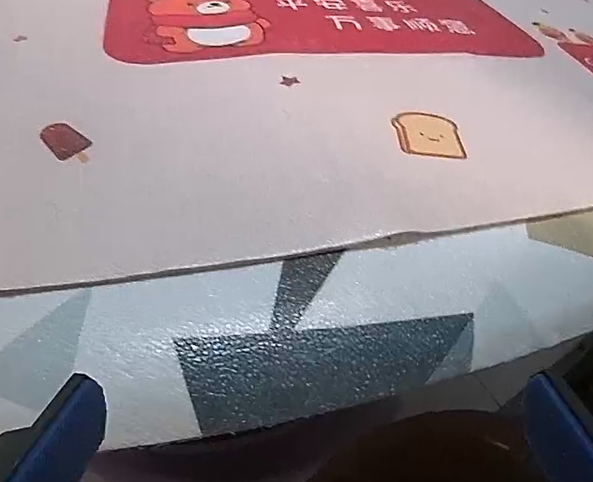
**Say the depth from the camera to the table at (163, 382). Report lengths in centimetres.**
Around 17.5 cm.

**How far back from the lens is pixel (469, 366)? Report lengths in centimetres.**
Around 20.0 cm.

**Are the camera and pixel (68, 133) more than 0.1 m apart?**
Yes.

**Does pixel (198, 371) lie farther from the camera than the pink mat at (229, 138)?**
No.

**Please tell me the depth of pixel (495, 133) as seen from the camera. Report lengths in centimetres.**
Around 29.9 cm.

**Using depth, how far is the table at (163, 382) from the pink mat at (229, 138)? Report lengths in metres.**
Around 0.140 m.

